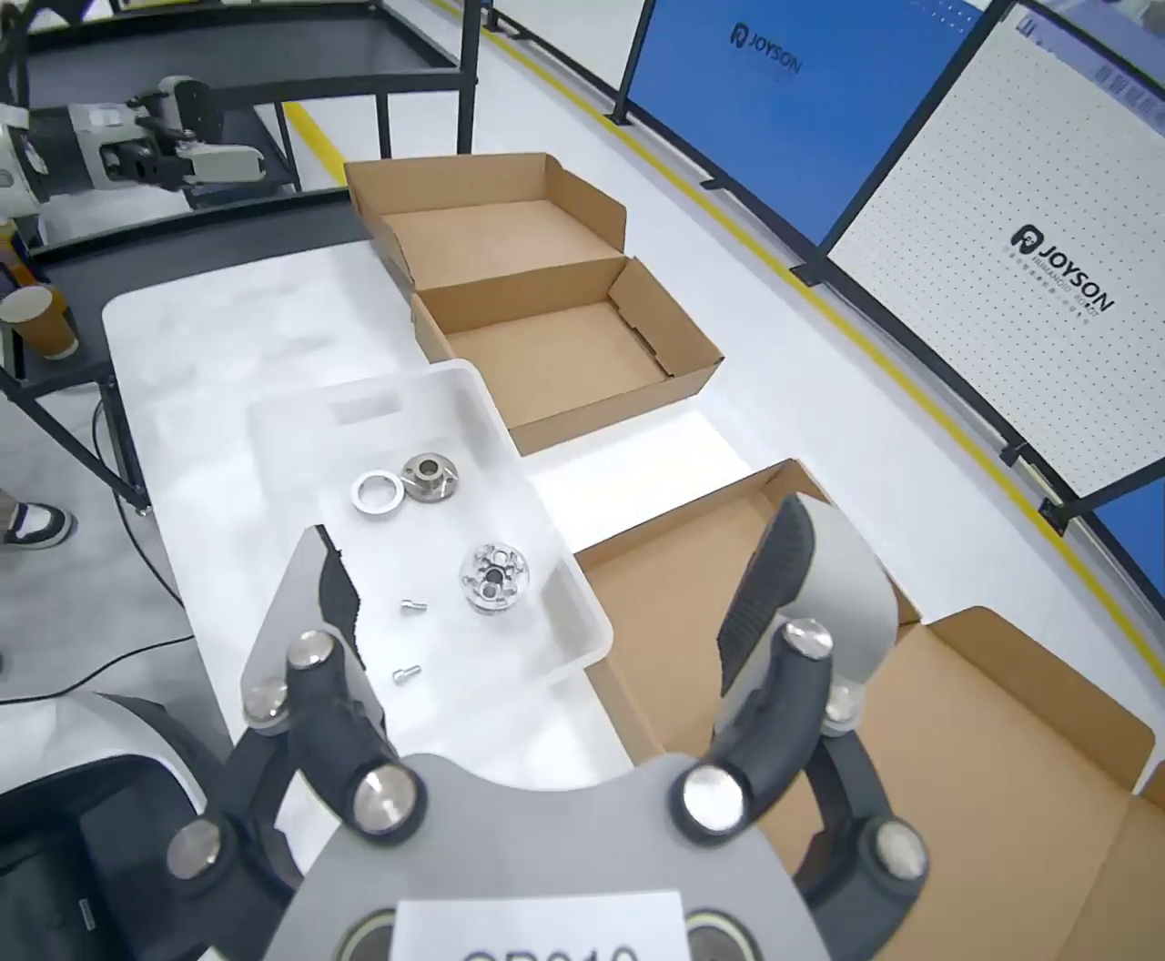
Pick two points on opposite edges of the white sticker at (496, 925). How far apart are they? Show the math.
Physical size ≈ 3.2 cm
Edges: (394, 925), (684, 925)
Size in the image = 684 - 394 = 290 px
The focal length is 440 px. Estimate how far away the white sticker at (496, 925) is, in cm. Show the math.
Distance = focal length × physical size / size in the image = 440 × 3.2 / 290 = 4.9 cm
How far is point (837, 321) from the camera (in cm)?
188.6
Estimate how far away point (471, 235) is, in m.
0.586
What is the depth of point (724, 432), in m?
1.418
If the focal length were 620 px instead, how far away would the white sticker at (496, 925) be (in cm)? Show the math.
Distance = focal length × physical size / size in the image = 620 × 3.2 / 290 = 6.8 cm
